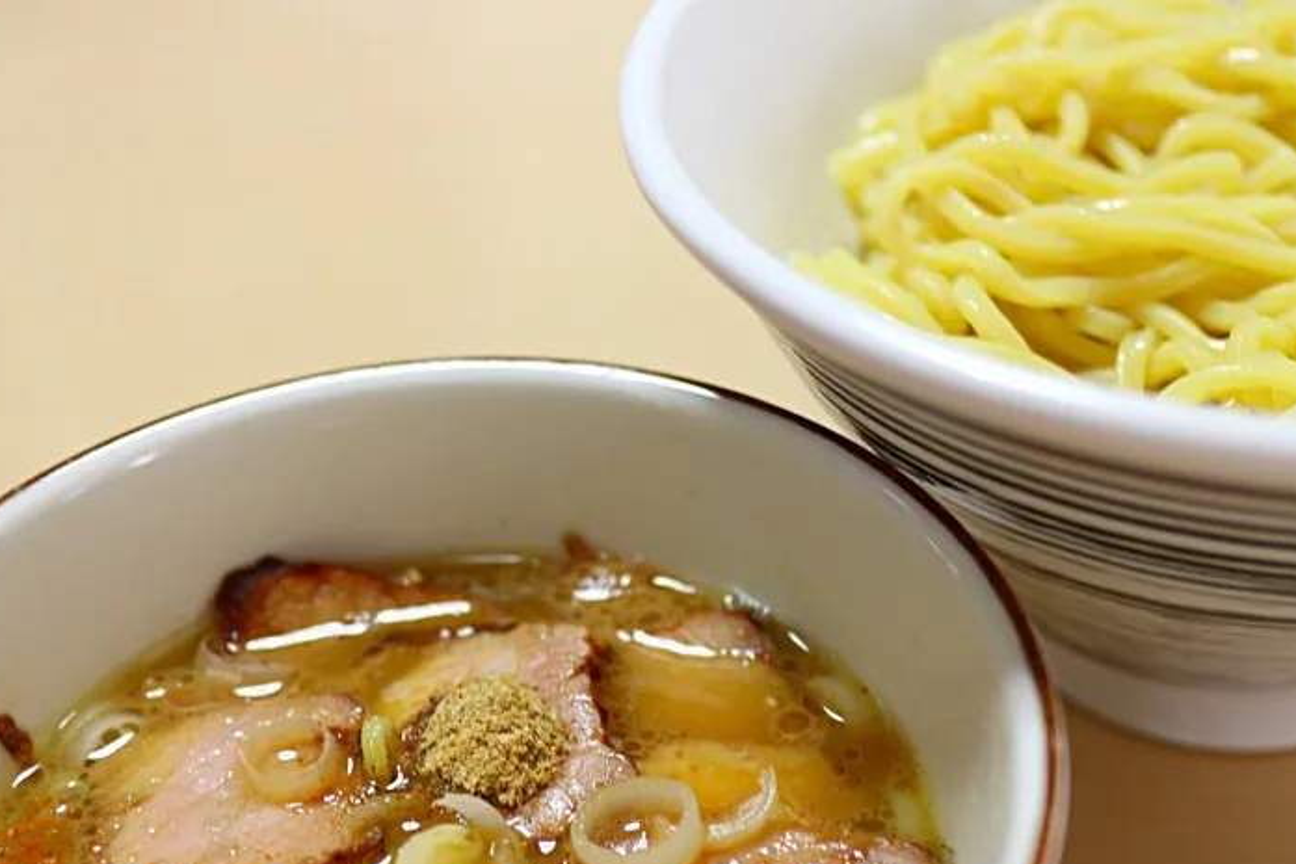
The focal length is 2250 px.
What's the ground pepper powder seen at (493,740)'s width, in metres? Around 0.019 m.
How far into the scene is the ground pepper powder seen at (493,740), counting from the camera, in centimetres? Around 30.1 cm.
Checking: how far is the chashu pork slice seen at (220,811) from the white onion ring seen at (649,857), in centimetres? Around 5.9 cm.
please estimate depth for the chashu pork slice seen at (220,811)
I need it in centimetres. Around 30.0 cm.
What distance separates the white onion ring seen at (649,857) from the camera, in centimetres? Around 28.9 cm.
